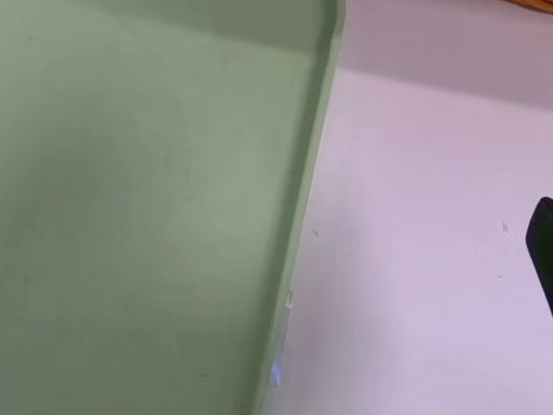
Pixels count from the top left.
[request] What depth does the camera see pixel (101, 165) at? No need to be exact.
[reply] 9 inches
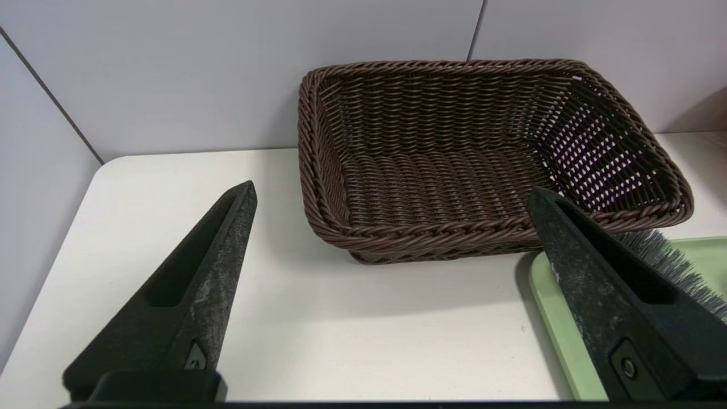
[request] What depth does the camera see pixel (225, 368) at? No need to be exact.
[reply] 11 inches
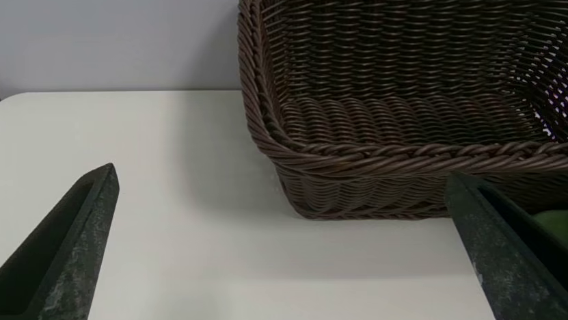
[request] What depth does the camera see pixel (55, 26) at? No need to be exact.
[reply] 15 inches
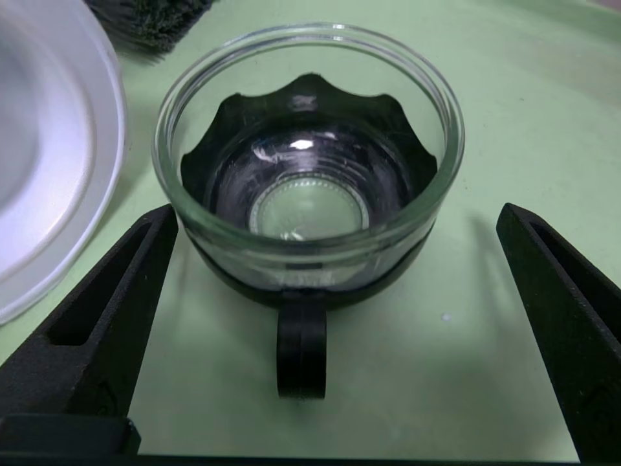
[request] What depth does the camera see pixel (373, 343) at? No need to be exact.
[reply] 5 inches
